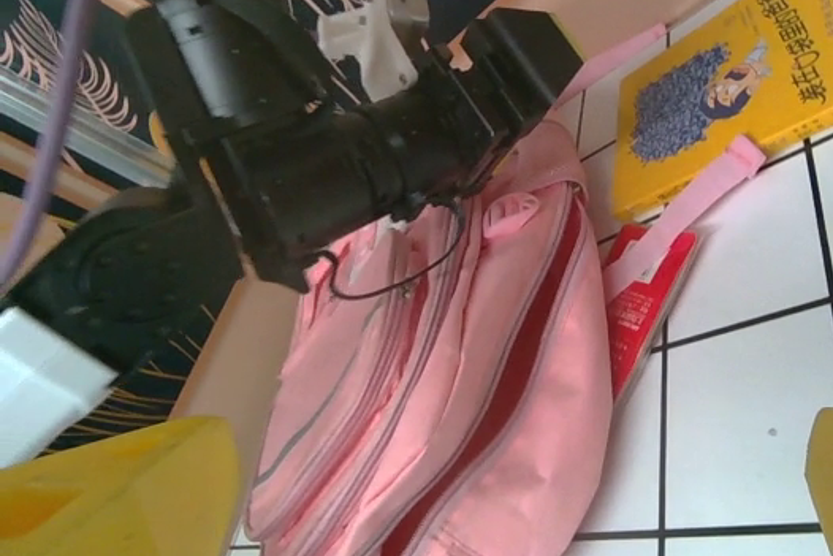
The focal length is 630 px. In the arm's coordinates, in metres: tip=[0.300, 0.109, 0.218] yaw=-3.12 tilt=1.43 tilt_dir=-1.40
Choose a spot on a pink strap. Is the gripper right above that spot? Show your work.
Pink strap: at (740, 160)
Spot straight below the gripper: below the image
Offset right in the image: about 0.002 m
Offset up in the image: about 0.260 m
Image right, in the arm's axes = (cos(yaw), sin(yaw)) = (cos(-3.12), sin(-3.12)) = (-1.000, -0.022)
Image up, in the arm's axes = (-sin(yaw), cos(yaw)) = (0.022, -1.000)
Move = offset right * image right + offset up * image up = 0.002 * (-1.000, -0.022) + 0.260 * (0.022, -1.000) = (0.004, -0.260) m
Target = tip + move = (0.300, 0.109) + (0.004, -0.260) = (0.304, -0.151) m
Length of the move = sqrt(0.004^2 + (-0.260)^2) = 0.260 m
Lined up (within 0.02 m)? 0.260 >= 0.02, so no
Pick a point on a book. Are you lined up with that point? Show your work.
Book: at (821, 41)
Spot straight below the gripper: below the image
Offset right in the image: about 0.077 m
Offset up in the image: about 0.301 m
Image right, in the arm's axes = (cos(yaw), sin(yaw)) = (cos(-3.12), sin(-3.12)) = (-1.000, -0.022)
Image up, in the arm's axes = (-sin(yaw), cos(yaw)) = (0.022, -1.000)
Move = offset right * image right + offset up * image up = 0.077 * (-1.000, -0.022) + 0.301 * (0.022, -1.000) = (-0.070, -0.303) m
Target = tip + move = (0.300, 0.109) + (-0.070, -0.303) = (0.230, -0.194) m
Length of the move = sqrt((-0.070)^2 + (-0.303)^2) = 0.311 m
Lined up (within 0.02 m)? 0.311 >= 0.02, so no
